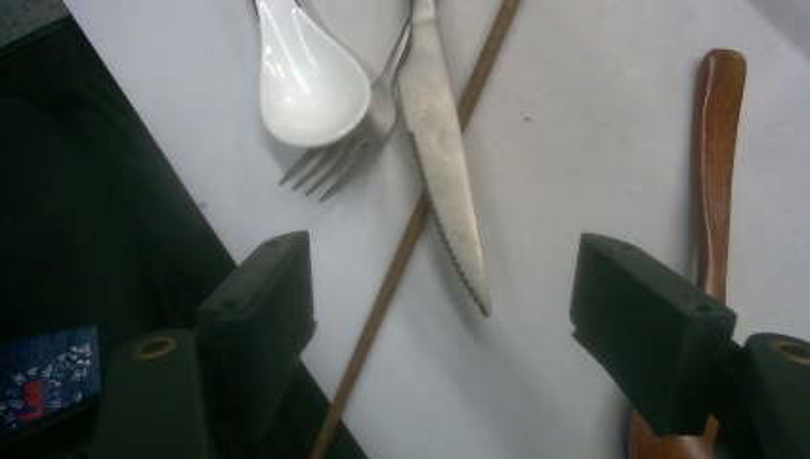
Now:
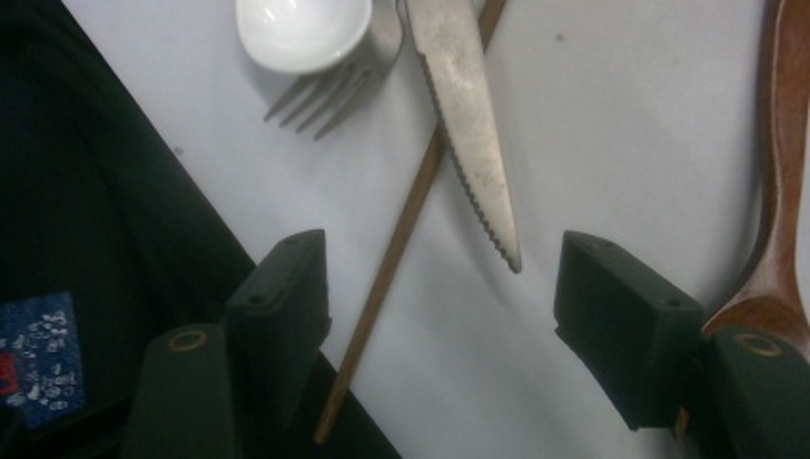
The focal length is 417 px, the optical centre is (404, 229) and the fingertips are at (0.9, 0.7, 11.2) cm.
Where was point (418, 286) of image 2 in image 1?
[406, 325]
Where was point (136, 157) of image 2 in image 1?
[163, 209]
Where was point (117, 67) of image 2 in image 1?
[156, 135]
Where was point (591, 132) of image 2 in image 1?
[554, 198]
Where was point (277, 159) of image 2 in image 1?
[288, 216]
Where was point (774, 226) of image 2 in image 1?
[708, 279]
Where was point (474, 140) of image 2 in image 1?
[452, 204]
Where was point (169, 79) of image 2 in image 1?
[199, 147]
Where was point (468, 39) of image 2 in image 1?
[449, 121]
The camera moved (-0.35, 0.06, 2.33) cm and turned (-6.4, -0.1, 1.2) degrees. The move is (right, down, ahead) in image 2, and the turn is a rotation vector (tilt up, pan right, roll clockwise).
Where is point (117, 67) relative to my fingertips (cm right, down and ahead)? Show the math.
Match in image 1: (156, 135)
Lens distortion: small
Corrected for the turn = (156, 135) rotated by (6.4, 0.1, -1.2) degrees = (147, 90)
Shift in x = 147 - 117 = 30 px
Pixels from centre = 147 - 404 = -257 px
Depth = (focal length × move right - pixels from centre × move ahead) / shift = (417 × (-0.35) - (-257) × 2.33) / 30 = (-145.95 - (-598.81)) / 30 = 452.86 / 30 = 15.1 cm
Right of the camera = (x - centre x) × depth / focal length = (117 - 404) × 15.1 / 417 = -10.4 cm
Down from the camera = (y - centre y) × depth / focal length = (67 - 229) × 15.1 / 417 = -5.9 cm
Offset = (right, down, depth) - fingertips = (-10.4, -5.9, 15.1) - (0.9, 0.7, 11.2) = (-11.3, -6.6, 3.9) cm
Between the fingers? no
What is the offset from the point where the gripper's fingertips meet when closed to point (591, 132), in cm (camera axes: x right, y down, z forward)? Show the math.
Match in image 1: (554, 198)
Lens distortion: small
Corrected for the turn = (554, 198) rotated by (6.4, 0.1, -1.2) degrees = (556, 147)
Shift in x = 556 - 591 = -35 px
Pixels from centre = 556 - 404 = 152 px
Depth = (focal length × move right - pixels from centre × move ahead) / shift = (417 × (-0.35) - 152 × 2.33) / (-35) = (-145.95 - 354.16) / (-35) = -500.11 / (-35) = 14.3 cm
Right of the camera = (x - centre x) × depth / focal length = (591 - 404) × 14.3 / 417 = 6.4 cm
Down from the camera = (y - centre y) × depth / focal length = (132 - 229) × 14.3 / 417 = -3.3 cm
Offset = (right, down, depth) - fingertips = (6.4, -3.3, 14.3) - (0.9, 0.7, 11.2) = (5.5, -4.0, 3.1) cm
Between the fingers? no
